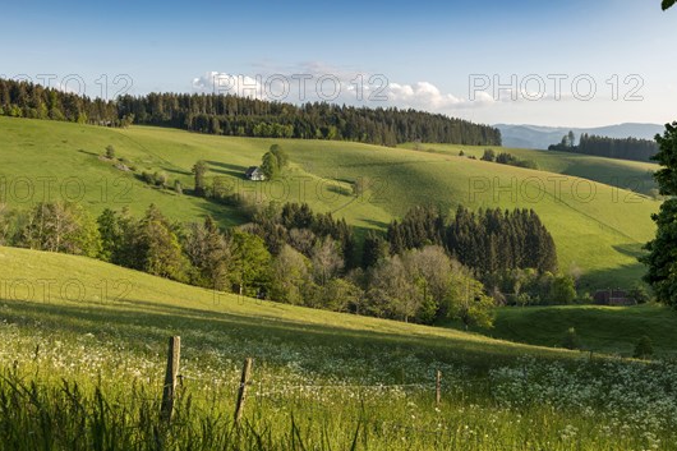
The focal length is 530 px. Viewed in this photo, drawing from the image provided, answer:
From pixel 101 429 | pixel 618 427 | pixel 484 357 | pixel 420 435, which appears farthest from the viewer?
pixel 484 357

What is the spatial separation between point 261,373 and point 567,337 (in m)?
63.6

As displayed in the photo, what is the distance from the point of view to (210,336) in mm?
31125

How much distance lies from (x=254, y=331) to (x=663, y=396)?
25.1 meters

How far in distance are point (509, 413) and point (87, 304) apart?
36.6m

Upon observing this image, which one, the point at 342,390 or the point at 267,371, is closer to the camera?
the point at 342,390

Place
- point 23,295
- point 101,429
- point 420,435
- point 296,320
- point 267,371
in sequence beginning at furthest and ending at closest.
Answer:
point 296,320 → point 23,295 → point 267,371 → point 420,435 → point 101,429

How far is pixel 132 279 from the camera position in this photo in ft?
201

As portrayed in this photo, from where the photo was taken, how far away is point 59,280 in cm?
5101

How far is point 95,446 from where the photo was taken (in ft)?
10.7

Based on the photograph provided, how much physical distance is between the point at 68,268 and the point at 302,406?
54.5 m

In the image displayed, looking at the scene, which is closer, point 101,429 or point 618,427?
point 101,429

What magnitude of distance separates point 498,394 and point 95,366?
45.4 ft

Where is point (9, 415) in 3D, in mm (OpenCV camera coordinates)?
(-2460, 1423, 3986)

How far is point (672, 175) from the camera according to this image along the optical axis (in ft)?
73.3

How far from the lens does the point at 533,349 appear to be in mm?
42745

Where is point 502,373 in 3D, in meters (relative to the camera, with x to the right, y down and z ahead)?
(7.58, 6.84, 24.61)

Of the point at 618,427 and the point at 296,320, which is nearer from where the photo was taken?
the point at 618,427

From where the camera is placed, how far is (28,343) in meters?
15.5

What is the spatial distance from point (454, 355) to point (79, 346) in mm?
21803

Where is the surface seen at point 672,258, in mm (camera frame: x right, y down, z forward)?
(14382, 1429, 22942)

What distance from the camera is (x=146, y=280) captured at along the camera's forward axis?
63358 mm

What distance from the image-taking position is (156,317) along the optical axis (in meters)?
37.8
